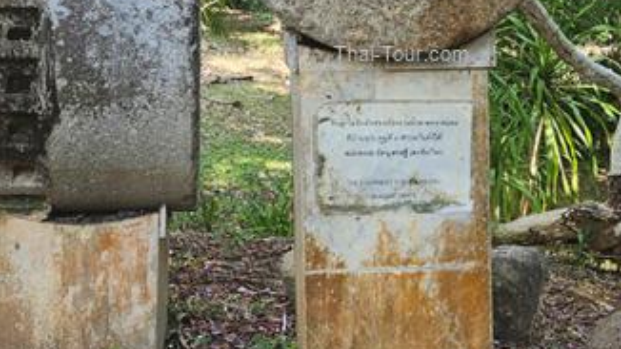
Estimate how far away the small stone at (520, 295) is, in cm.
333.0
